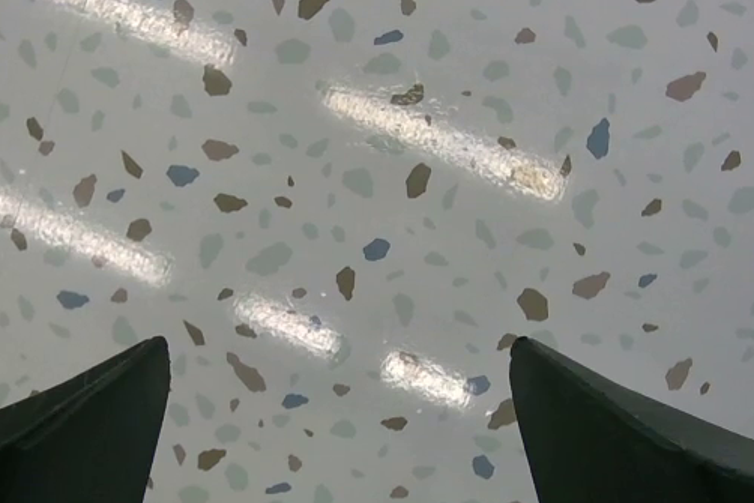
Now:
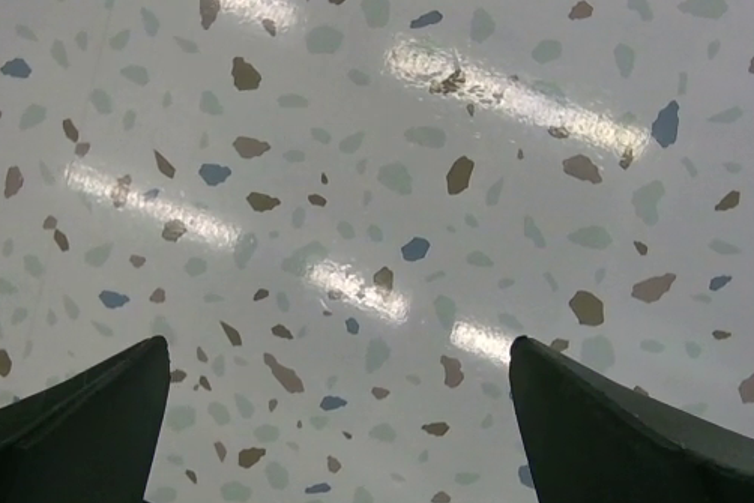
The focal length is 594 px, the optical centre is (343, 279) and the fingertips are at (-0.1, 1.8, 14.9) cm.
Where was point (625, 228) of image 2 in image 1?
[565, 231]
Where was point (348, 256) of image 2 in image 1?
[312, 256]
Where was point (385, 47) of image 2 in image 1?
[350, 60]
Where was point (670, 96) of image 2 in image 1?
[602, 114]
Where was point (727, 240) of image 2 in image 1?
[652, 242]
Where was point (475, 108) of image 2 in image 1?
[432, 120]
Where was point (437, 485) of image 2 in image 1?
[396, 480]
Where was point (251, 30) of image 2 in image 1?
[223, 39]
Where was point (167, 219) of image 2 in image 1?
[132, 219]
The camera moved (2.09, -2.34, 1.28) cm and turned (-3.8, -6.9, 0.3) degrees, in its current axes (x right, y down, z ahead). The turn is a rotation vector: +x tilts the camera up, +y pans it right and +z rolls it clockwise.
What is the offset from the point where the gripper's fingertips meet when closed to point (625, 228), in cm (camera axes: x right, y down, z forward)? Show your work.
Match in image 1: (565, 231)
Lens distortion: small
With the camera's turn undone = (565, 231) rotated by (3.8, 6.9, -0.3) degrees = (653, 186)
Parallax in y = 186 - 228 = -42 px
Pixels from centre = 186 - 279 = -93 px
Depth = (focal length * move down - pixels from centre * move ahead) / parallax = (594 * (-2.34) - (-93) * 1.28) / (-42) = (-1389.96 - (-119.04)) / (-42) = -1270.92 / (-42) = 30.3 cm
Right of the camera: about 14.5 cm
Down from the camera: about -2.6 cm
From the fingertips = (right, down, depth) - fingertips = (14.5, -2.6, 30.3) - (-0.1, 1.8, 14.9) = (14.6, -4.4, 15.4) cm
Between the fingers? no
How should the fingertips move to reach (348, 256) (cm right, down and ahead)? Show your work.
Match in image 1: (312, 256)
Lens distortion: small
With the camera's turn undone = (312, 256) rotated by (3.8, 6.9, -0.3) degrees = (383, 216)
Parallax in y = 216 - 256 = -40 px
Pixels from centre = 216 - 279 = -63 px
Depth = (focal length * move down - pixels from centre * move ahead) / parallax = (594 * (-2.34) - (-63) * 1.28) / (-40) = (-1389.96 - (-80.64)) / (-40) = -1309.32 / (-40) = 32.7 cm
Right of the camera = (x - centre x) * depth / focal length = (348 - 343) * 32.7 / 594 = 0.3 cm
Down from the camera = (y - centre y) * depth / focal length = (256 - 279) * 32.7 / 594 = -1.3 cm
From the fingertips = (right, down, depth) - fingertips = (0.3, -1.3, 32.7) - (-0.1, 1.8, 14.9) = (0.4, -3.1, 17.8) cm
Between the fingers? no
